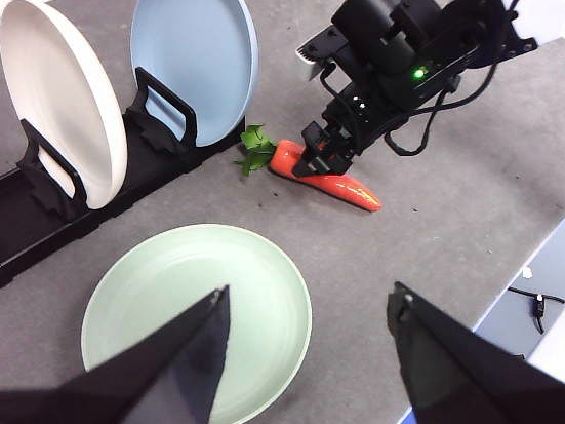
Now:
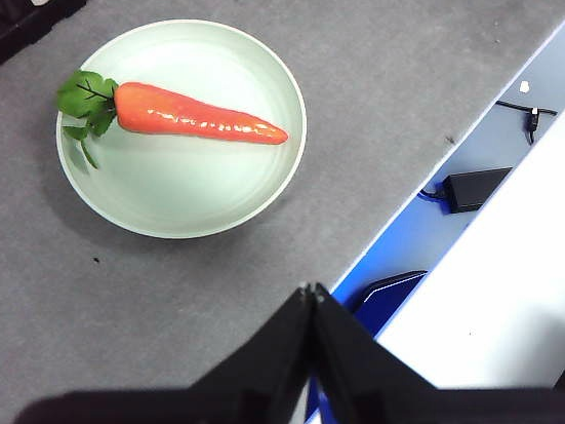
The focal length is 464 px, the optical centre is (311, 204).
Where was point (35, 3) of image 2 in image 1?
[90, 207]
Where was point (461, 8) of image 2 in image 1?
[456, 221]
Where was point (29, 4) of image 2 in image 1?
[85, 207]
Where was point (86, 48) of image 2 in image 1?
[126, 244]
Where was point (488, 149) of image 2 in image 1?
[498, 333]
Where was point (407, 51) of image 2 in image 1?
[408, 257]
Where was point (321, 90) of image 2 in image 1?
[330, 289]
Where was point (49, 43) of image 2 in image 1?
[95, 238]
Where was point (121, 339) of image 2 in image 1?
out of view
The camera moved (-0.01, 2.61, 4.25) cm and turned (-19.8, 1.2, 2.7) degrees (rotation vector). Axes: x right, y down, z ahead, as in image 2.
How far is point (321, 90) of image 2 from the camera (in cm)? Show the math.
In image 1: (330, 289)
Lens distortion: small
Corrected for the turn = (330, 289) rotated by (19.8, -1.2, -2.7) degrees = (320, 126)
Disparity in y = 126 - 90 = 36 px
Pixels from centre = 126 - 204 = -78 px
Depth = (focal length * move down - pixels from centre * move ahead) / disparity = (464 * 2.61 - (-78) * 4.25) / 36 = (1211.04 - (-331.5)) / 36 = 1542.54 / 36 = 42.8 cm
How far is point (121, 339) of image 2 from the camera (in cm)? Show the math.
In image 1: out of view, so can't triangulate
Depth ≈ 34.7 cm
